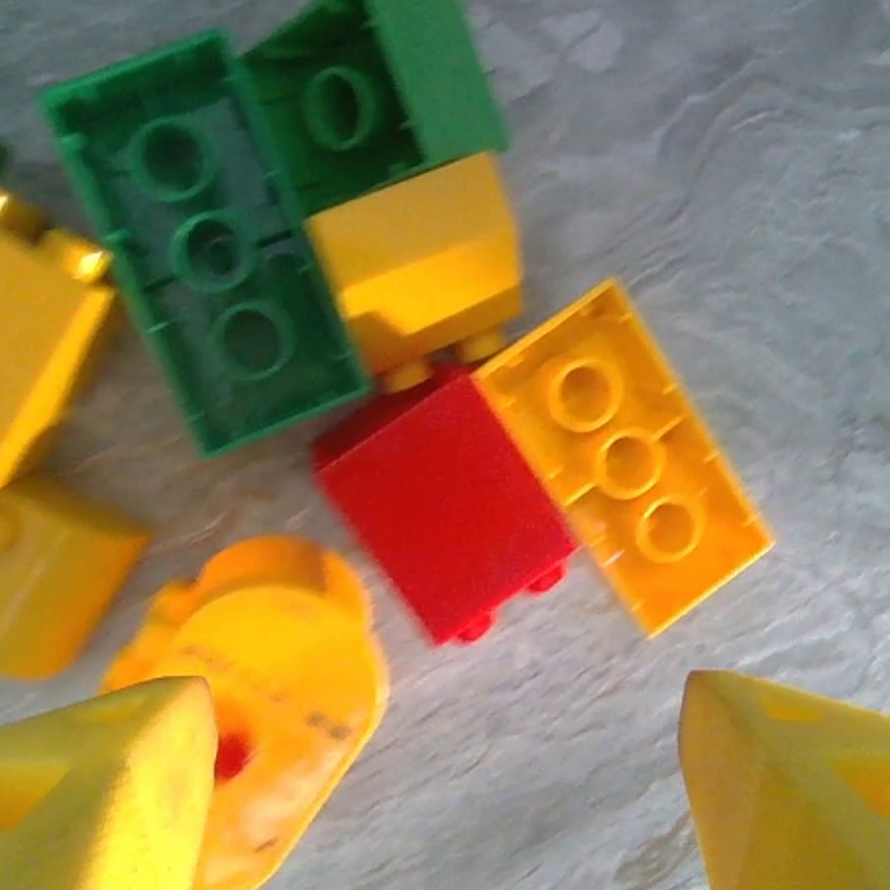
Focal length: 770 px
[request] Taking image rows numbered from the top, is the row of the red brick near [445, 501] minus the row of the upturned green brick near [199, 270] positive or negative?
[reply] Positive.
[request] Nudging the upturned green brick near [199, 270] sideways with fingers on its right side in the camera's view: away from the gripper or toward the gripper?
[reply] Away from the gripper.
[request] To push the upturned green brick near [199, 270] toward the yellow brick near [627, 456], which side of the upturned green brick near [199, 270] does my hand go on, right or left, from the camera's view?
[reply] Left.
[request] Which of the yellow brick near [627, 456] or the red brick near [445, 501] could be slid left, as the camera sees it, without getting any closer to the other?
[reply] The red brick.
